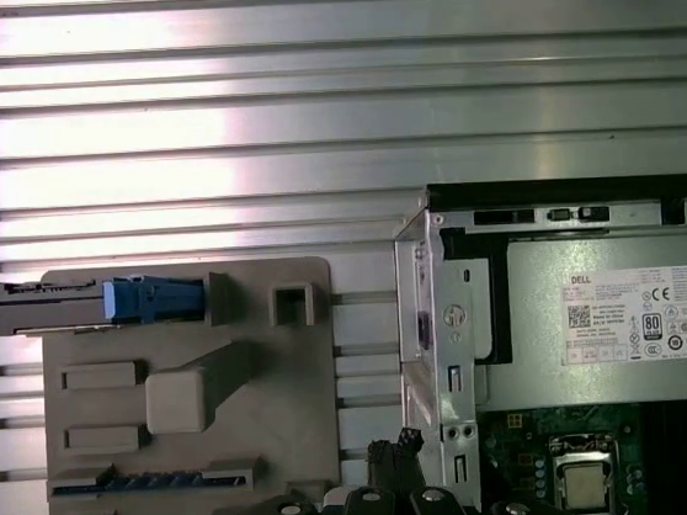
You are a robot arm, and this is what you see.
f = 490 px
The distance between the lens and pixel column 659, row 271 is 9in.
The distance from the camera to pixel column 273, row 255 comes out to 15in.
The range from the camera to pixel column 528, row 509 is 4in.
Pixel column 259, row 280 has a depth from the camera of 15in.
Pixel column 568, row 476 lies at roughly 13in from the camera.
A string stretched from pixel column 273, row 255 to pixel column 259, row 280 would measure 1in.
In this photo, of pixel column 589, row 81 and pixel column 649, row 339, the one closer to the camera is pixel column 649, row 339.
